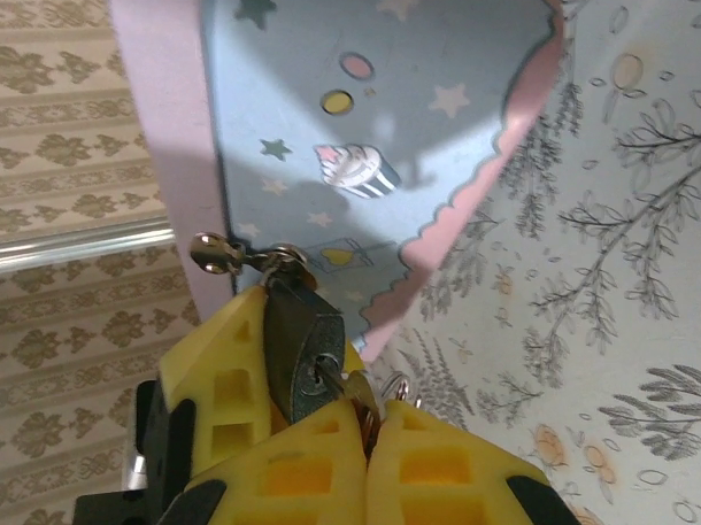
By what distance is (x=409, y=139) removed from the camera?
8.8 cm

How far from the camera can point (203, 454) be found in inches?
4.23

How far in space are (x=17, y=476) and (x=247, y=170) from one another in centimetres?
81.4

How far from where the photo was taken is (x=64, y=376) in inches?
29.37

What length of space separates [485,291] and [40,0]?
0.569 m

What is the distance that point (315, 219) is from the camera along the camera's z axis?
0.382ft

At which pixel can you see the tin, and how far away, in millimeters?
[333,86], 81 millimeters

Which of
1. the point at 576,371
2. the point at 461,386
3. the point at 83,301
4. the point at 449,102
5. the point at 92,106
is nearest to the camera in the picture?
the point at 449,102

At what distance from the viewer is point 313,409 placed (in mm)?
115

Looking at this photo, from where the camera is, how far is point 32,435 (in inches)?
27.56

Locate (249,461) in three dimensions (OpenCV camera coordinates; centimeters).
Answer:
(-1.6, 3.1, 7.0)

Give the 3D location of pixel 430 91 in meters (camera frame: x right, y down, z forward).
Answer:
(0.014, -0.031, 0.079)

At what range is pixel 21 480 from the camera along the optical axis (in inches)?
26.45

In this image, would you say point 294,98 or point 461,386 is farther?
point 461,386

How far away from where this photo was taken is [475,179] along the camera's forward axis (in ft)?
0.304

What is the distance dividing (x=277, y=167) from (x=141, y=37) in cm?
3.7

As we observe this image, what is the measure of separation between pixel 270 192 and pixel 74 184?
76.7cm

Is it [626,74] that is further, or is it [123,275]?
[123,275]
